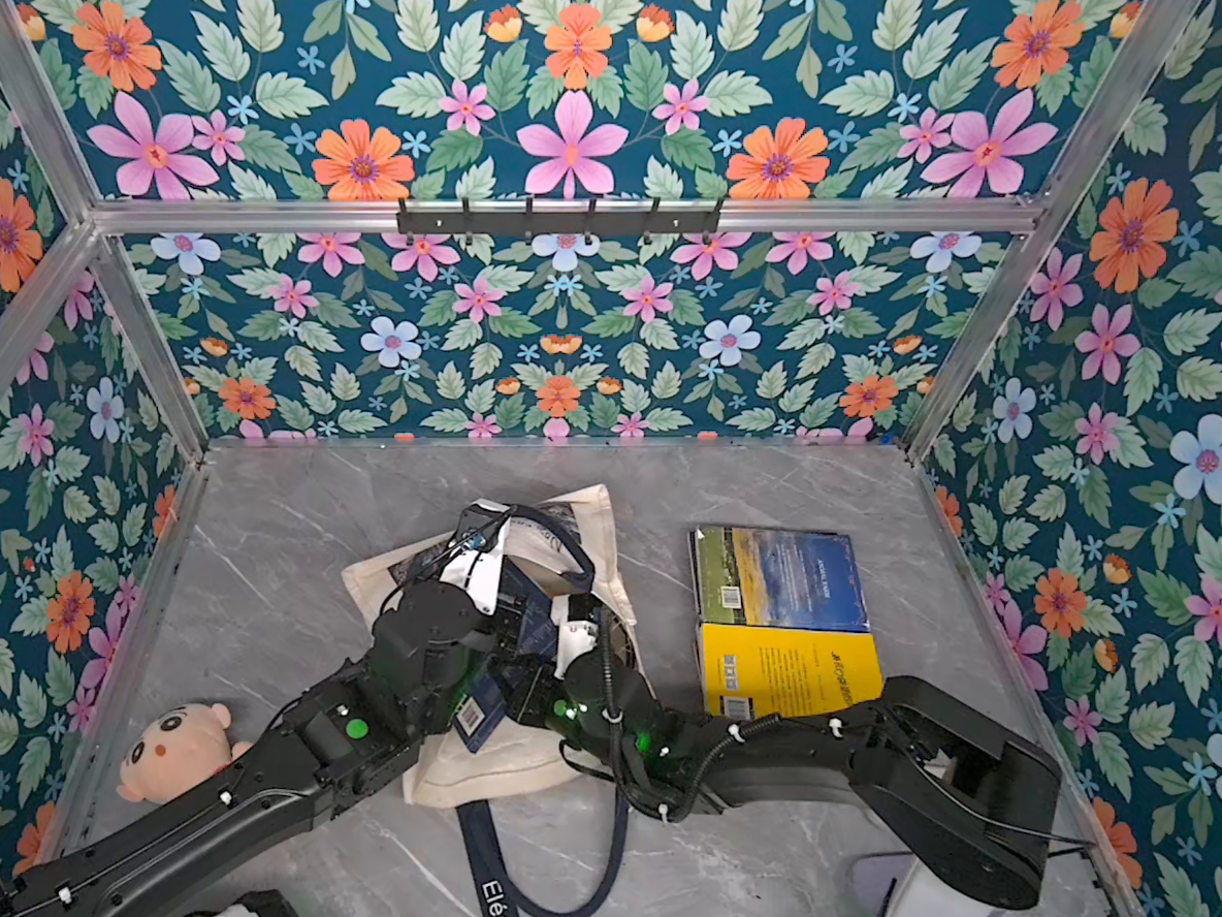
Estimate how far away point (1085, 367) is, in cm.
91.1
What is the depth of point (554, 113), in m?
0.865
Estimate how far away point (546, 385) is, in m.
1.185
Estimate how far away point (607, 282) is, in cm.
104.8
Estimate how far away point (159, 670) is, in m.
0.981
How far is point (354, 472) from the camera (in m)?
1.195
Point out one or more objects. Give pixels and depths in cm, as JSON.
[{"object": "blue green Animal Farm book", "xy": [742, 573], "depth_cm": 99.4}, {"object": "pink plush pig toy", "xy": [162, 759], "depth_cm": 81.3}, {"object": "metal hook rail", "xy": [654, 223], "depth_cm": 94.1}]
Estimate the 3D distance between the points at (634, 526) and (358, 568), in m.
0.428
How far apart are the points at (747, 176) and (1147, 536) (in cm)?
60.7
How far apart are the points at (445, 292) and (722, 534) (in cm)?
50.9
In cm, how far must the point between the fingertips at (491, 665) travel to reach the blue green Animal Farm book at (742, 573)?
36.7
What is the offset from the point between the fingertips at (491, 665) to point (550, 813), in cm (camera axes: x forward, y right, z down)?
1.2, 6.7, 17.1
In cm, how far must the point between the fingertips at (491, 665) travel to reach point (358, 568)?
20.0
